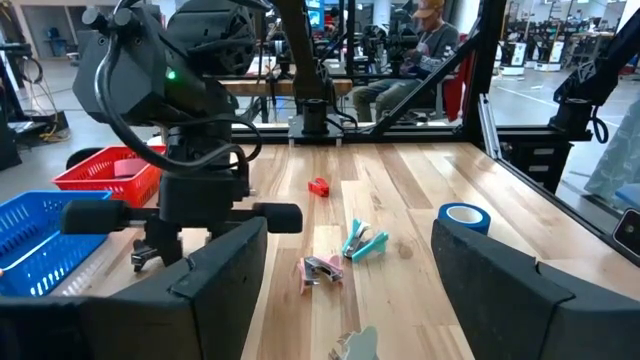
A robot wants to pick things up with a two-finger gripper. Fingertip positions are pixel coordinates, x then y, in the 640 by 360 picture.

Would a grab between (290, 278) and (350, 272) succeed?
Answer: Yes

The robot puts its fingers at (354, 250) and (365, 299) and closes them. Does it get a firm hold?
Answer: No

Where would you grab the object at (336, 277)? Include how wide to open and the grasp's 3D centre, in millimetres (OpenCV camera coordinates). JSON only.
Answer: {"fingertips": [[290, 274], [351, 273]], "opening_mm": 65, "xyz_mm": [-1, 97, 346]}

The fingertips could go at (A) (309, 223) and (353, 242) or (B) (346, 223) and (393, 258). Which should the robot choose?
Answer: B

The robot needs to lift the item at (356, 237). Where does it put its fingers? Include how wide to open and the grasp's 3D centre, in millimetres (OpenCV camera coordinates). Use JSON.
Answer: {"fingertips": [[336, 242], [395, 246]], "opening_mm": 71, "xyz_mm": [52, 74, 390]}

